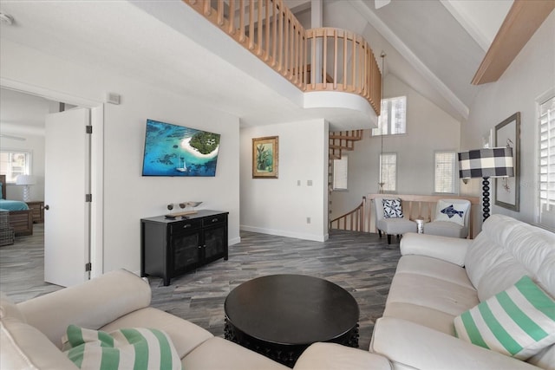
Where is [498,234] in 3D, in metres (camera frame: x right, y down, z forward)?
(1.63, 0.37, 1.93)

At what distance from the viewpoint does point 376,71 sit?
16.4 feet

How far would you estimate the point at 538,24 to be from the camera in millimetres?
1981

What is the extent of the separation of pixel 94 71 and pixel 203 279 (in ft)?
8.31

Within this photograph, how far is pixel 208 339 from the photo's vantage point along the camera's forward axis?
125 centimetres

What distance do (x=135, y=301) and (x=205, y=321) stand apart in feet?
2.92

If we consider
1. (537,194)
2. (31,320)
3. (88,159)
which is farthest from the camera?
(88,159)

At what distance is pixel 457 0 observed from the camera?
2705 mm

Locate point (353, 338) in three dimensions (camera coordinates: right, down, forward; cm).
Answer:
(43, 87, 147)

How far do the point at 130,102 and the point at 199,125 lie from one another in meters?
1.00

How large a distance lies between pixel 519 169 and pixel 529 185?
0.26 m

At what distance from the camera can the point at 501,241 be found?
186 centimetres

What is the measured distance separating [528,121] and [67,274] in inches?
189

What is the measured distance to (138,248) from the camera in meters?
3.13

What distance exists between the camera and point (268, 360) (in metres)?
1.09

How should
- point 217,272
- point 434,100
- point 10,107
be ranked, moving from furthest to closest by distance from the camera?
point 434,100, point 10,107, point 217,272

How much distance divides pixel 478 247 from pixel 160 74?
342 cm

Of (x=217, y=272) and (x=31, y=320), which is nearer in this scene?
(x=31, y=320)

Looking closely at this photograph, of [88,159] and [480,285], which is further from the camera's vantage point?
[88,159]

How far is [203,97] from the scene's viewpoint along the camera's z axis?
142 inches

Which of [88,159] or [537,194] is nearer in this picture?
[537,194]

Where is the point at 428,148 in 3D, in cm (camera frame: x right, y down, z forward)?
(420, -101, 724)

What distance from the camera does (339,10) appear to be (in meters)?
5.11
